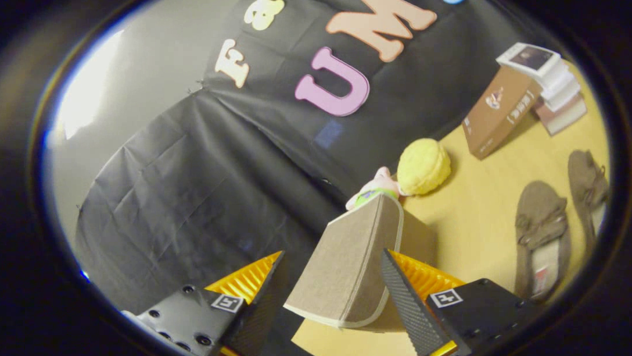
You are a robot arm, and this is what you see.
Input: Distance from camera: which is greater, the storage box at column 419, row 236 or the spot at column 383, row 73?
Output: The spot at column 383, row 73 lies farther out.
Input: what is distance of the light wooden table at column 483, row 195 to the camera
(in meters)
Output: The camera is 0.278 meters from the light wooden table at column 483, row 195.
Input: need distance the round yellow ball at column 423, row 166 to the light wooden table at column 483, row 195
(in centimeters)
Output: That's roughly 17.1 centimeters.
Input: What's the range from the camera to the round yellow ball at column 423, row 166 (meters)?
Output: Roughly 0.409 meters from the viewpoint.
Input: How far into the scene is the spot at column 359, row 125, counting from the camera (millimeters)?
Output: Looks like 807 millimeters.
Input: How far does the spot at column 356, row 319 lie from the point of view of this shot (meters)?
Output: 0.161 meters, roughly.
